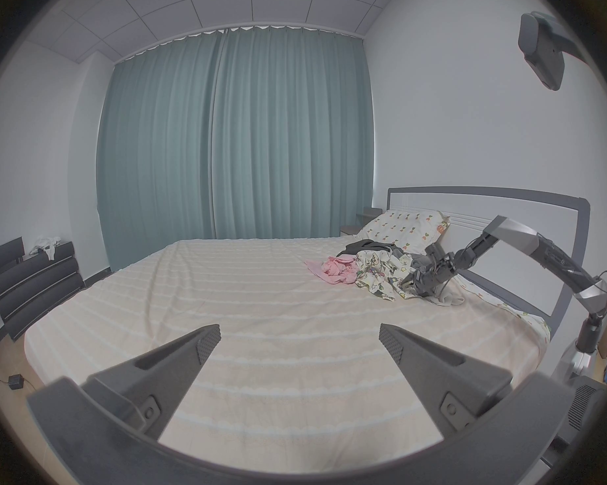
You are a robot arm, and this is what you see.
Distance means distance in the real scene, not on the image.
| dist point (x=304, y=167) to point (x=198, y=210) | 1.13 m. |
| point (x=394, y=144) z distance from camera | 1.32 m. |
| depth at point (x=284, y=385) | 0.27 m. |
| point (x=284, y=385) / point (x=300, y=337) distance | 0.14 m. |
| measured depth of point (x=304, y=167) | 1.58 m. |
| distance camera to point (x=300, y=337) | 0.40 m. |
